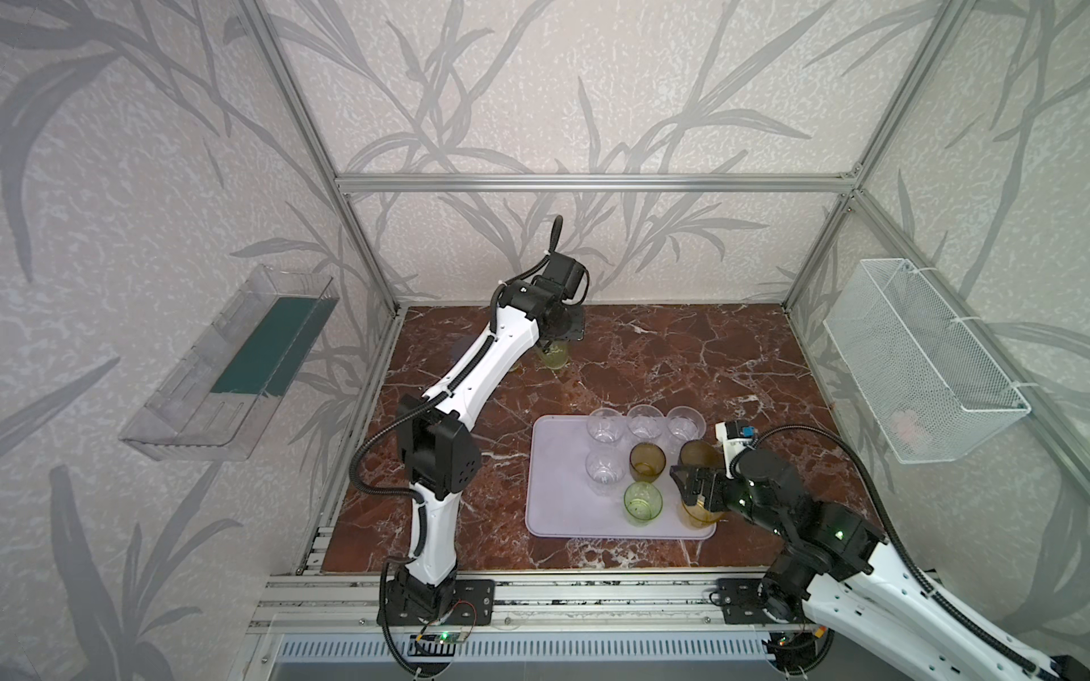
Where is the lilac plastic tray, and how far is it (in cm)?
(576, 483), 89.3 cm
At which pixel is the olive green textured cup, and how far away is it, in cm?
(646, 462), 90.6 cm
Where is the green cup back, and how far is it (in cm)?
(641, 499), 86.5 cm
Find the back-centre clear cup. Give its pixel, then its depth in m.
(645, 422), 0.936 m
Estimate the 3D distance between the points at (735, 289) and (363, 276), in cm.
106.7
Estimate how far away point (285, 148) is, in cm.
83.3
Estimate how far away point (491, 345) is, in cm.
56.1
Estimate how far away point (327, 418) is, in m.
0.98
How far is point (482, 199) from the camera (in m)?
1.02
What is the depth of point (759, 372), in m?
1.09
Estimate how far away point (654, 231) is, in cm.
110.4
